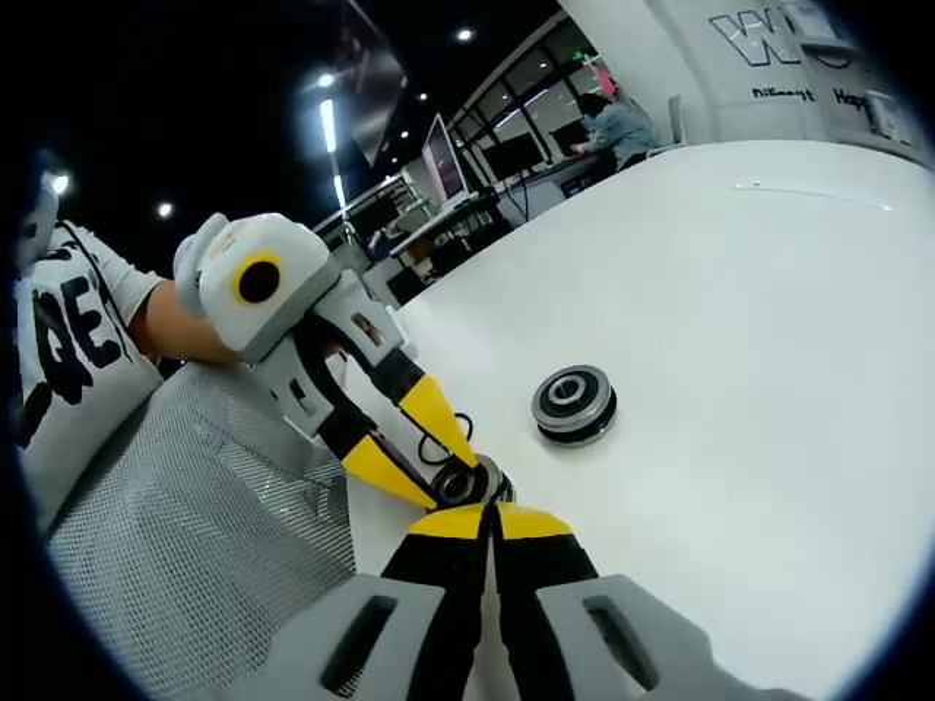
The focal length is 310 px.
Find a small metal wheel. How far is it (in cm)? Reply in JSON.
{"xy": [576, 402], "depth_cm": 13.9}
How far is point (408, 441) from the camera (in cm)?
22.0
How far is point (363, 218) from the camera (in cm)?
301.9
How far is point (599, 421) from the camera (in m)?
0.134
